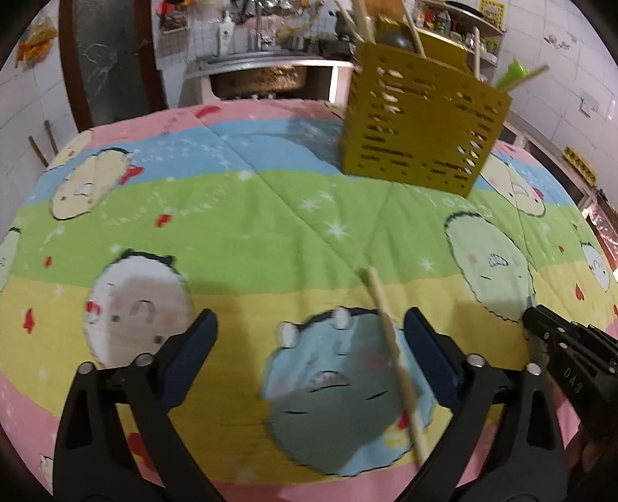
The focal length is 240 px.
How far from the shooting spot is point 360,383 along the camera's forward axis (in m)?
0.111

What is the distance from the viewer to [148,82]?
2.952 feet

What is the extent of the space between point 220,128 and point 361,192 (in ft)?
0.645

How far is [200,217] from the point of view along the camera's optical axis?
6.83 inches

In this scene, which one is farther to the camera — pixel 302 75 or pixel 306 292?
pixel 302 75

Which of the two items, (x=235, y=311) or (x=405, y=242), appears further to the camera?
(x=405, y=242)

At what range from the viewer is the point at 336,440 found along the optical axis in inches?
3.56

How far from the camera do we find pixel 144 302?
0.128m

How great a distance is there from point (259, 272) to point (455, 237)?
6.36 inches

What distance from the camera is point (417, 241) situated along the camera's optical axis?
0.564 feet

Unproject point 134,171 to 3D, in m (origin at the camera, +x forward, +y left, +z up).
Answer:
(0.209, 0.199, 0.085)

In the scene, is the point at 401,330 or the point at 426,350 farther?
the point at 401,330

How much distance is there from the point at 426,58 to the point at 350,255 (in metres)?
0.170

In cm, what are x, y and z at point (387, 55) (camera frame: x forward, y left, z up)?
(13.2, -5.9, 14.5)

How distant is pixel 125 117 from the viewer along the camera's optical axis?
0.986m

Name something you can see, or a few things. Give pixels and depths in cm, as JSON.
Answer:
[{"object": "holder", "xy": [421, 131], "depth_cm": 18.0}, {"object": "single wooden chopstick", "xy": [394, 355], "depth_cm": 11.9}]

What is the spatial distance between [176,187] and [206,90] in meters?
0.925

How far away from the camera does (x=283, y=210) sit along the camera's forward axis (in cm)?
18.3
